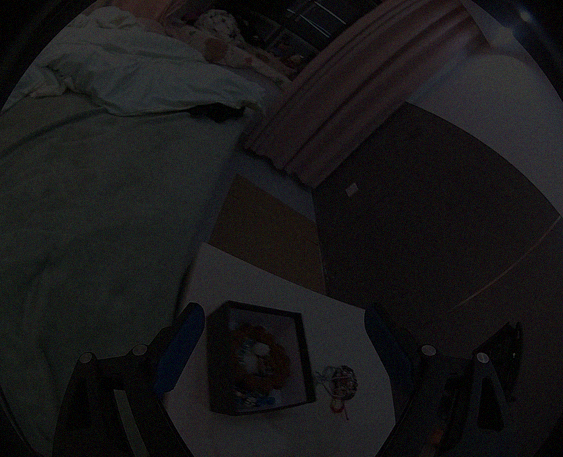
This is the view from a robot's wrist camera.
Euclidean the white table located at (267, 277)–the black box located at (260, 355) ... 5.3 inches
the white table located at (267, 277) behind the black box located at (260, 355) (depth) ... 4.3 inches
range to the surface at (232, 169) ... 51.4 inches
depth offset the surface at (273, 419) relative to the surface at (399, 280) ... -25.0 inches
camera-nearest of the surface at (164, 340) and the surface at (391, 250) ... the surface at (164, 340)
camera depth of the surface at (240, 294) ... 11.6 inches
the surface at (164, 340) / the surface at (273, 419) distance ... 8.8 inches
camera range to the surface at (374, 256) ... 40.1 inches
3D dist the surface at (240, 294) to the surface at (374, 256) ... 35.0 inches
